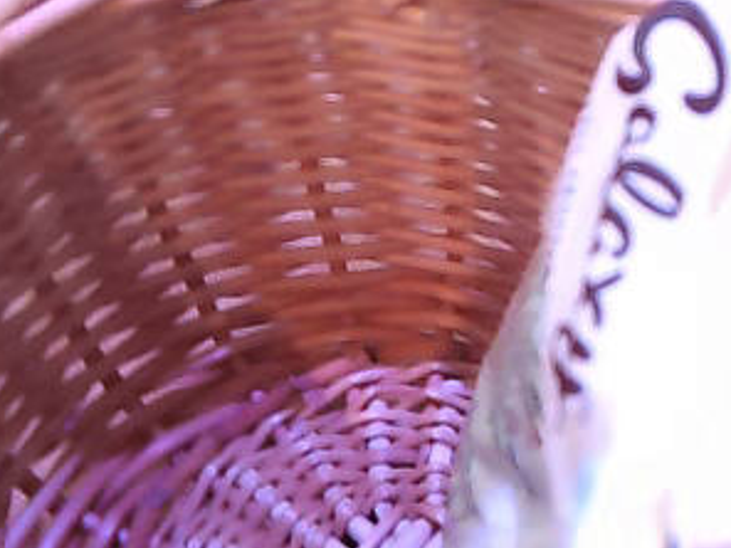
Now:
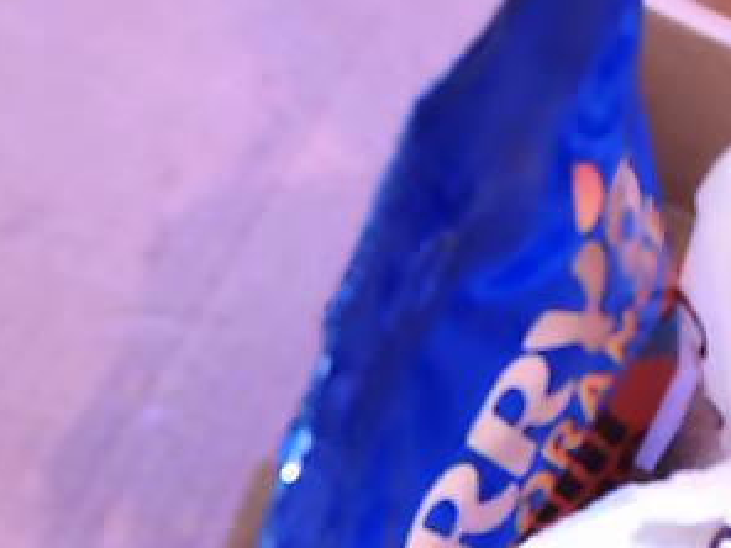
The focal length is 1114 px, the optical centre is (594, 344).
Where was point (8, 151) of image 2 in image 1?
out of view
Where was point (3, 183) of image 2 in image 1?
out of view
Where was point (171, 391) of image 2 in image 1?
out of view
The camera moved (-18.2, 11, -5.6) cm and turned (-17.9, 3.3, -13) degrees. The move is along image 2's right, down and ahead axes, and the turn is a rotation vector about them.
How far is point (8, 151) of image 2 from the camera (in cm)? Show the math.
Same point in image 1: out of view, so can't triangulate
Estimated depth ≈ 24.1 cm
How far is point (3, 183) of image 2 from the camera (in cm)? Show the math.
Same point in image 1: out of view, so can't triangulate
Estimated depth ≈ 23.8 cm
